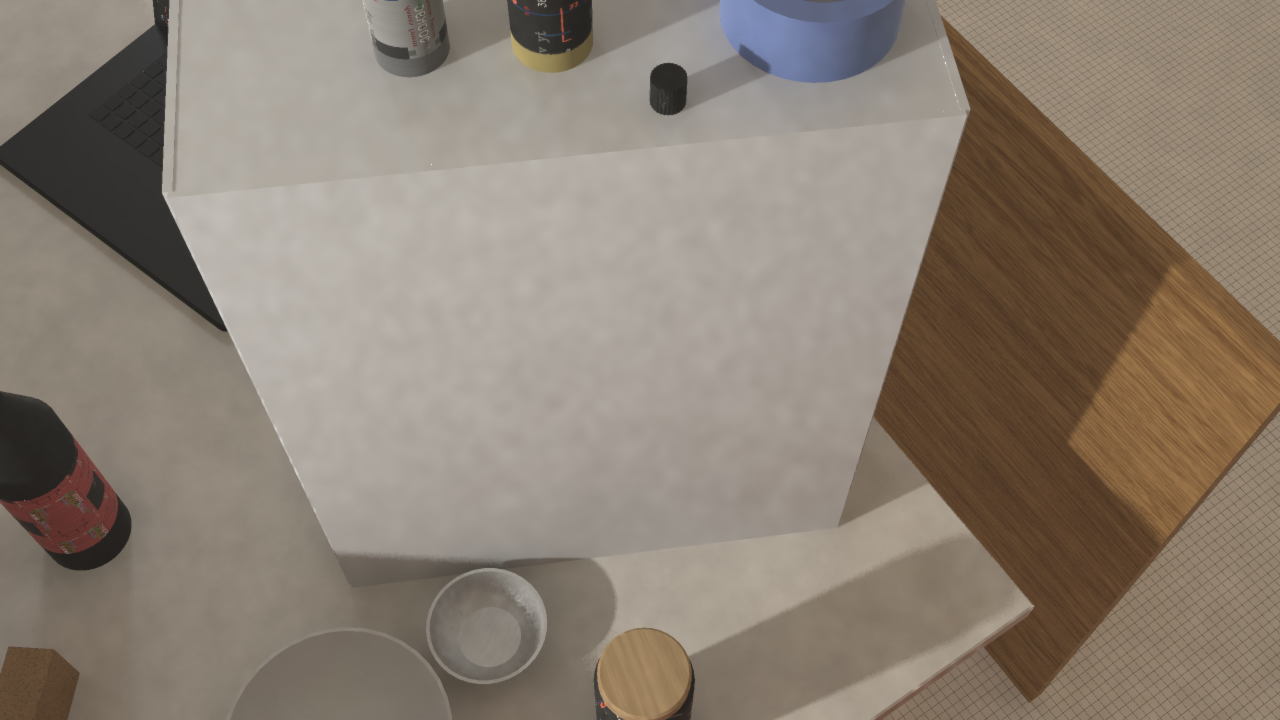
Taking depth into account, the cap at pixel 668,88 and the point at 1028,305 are 70 cm apart.
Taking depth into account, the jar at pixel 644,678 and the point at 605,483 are 16 cm apart.
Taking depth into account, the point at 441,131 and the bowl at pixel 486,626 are 58 cm apart.
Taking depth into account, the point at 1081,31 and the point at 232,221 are 195 cm apart.
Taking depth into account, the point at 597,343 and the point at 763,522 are 37 cm apart.
